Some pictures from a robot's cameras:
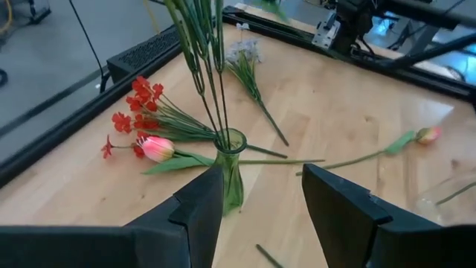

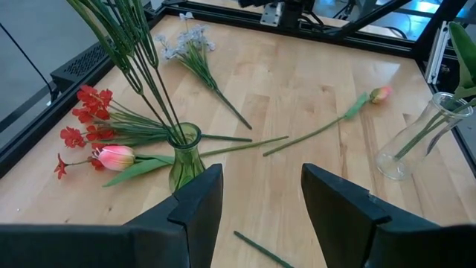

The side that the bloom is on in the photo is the left.
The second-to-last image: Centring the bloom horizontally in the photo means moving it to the left.
